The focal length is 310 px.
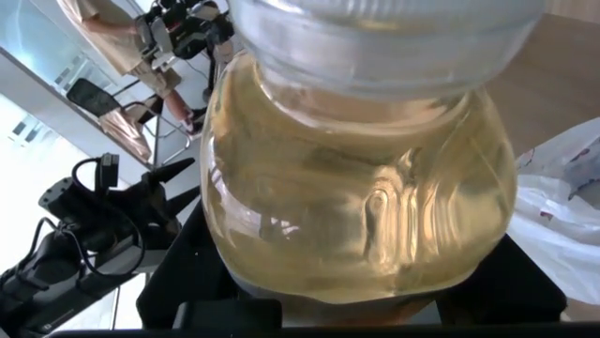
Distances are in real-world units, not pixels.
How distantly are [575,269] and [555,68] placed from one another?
48.9cm

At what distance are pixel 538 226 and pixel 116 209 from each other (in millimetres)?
611

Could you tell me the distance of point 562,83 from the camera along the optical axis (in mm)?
608

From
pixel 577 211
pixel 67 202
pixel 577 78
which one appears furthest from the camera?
pixel 577 78

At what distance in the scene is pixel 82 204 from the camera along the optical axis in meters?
0.471

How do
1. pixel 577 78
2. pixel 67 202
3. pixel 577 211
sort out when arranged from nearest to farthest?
pixel 577 211
pixel 67 202
pixel 577 78

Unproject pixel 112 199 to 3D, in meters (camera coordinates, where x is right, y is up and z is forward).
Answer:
(-0.308, -0.053, 0.496)

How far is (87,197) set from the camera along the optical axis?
1.548 feet

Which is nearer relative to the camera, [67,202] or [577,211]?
[577,211]

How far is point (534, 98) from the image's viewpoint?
0.616 metres

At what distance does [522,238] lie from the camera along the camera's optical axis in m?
0.393

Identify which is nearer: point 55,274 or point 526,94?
point 55,274

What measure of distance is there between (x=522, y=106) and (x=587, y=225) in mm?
359

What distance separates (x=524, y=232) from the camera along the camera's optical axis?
398 millimetres

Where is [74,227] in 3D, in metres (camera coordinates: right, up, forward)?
(-0.358, -0.096, 0.478)

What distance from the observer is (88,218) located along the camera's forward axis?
0.480 metres

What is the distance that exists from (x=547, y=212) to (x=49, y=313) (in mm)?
758

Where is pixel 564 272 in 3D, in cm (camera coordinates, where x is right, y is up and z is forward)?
(31.4, -12.6, 35.9)

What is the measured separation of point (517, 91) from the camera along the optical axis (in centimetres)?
64.7

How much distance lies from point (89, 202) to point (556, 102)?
85.4cm

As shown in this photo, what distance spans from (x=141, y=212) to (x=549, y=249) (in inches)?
23.41

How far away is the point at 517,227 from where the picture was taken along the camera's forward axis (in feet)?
1.322

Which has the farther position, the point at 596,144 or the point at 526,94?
the point at 526,94
